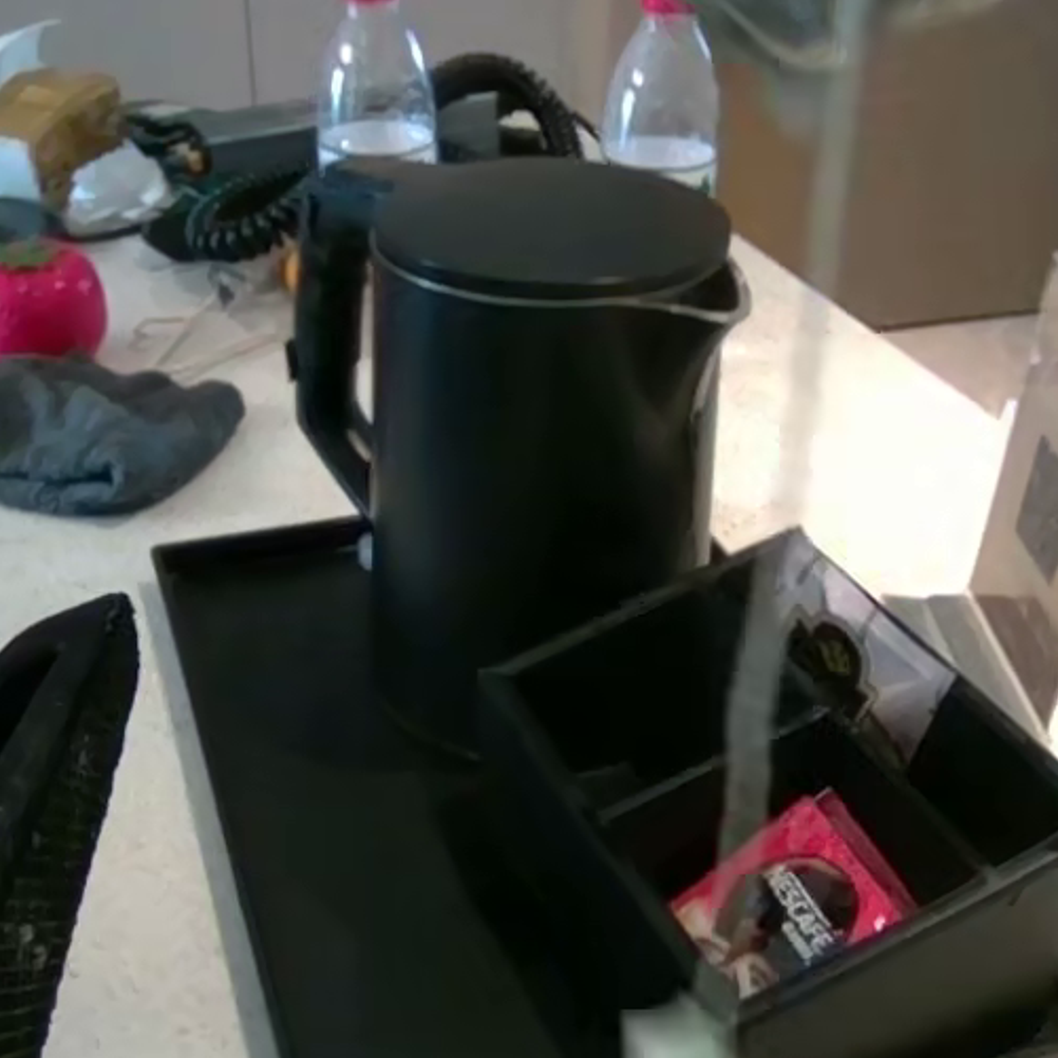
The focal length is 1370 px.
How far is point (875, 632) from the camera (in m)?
0.425
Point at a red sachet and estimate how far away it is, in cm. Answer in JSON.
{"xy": [805, 896], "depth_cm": 39.2}
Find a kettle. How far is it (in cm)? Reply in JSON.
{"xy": [522, 463], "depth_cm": 44.2}
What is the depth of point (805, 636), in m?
0.456
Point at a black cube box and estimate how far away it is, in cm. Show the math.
Location: (983, 818)
Endpoints: (552, 641), (1015, 1042)
Size in the image = √((1015 - 552)² + (1042 - 641)²) = 613 px
Real size ≈ 19.1 cm
Distance = focal length × real size / size in the image = 1370 × 19.1 / 613 = 42.7 cm
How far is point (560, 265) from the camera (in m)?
0.414
